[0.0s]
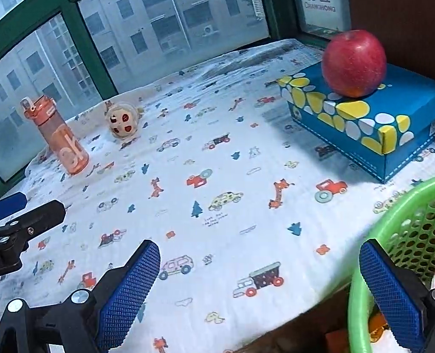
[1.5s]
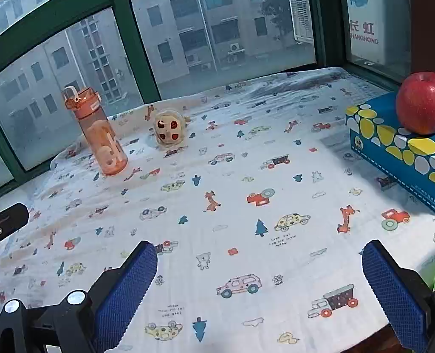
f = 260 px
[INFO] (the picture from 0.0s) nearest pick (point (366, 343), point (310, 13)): point (366, 343)
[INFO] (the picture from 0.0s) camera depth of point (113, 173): 53.8 cm
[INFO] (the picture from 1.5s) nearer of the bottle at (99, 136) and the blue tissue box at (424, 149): the blue tissue box
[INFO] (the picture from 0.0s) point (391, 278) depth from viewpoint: 7.3 cm
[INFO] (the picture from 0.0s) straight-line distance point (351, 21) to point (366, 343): 48.1 cm
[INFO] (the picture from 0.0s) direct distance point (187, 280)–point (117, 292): 23.2 cm
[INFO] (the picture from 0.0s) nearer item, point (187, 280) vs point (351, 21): point (187, 280)
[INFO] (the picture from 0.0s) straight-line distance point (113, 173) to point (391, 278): 54.9 cm
